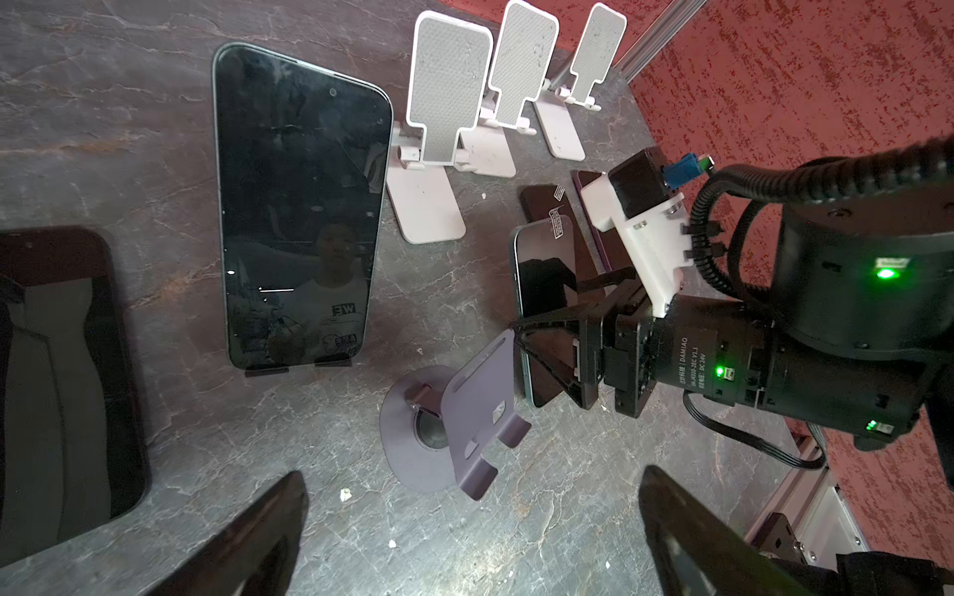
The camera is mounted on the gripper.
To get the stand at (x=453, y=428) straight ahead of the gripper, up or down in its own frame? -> Down.
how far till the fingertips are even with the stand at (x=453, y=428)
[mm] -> 63 millimeters.
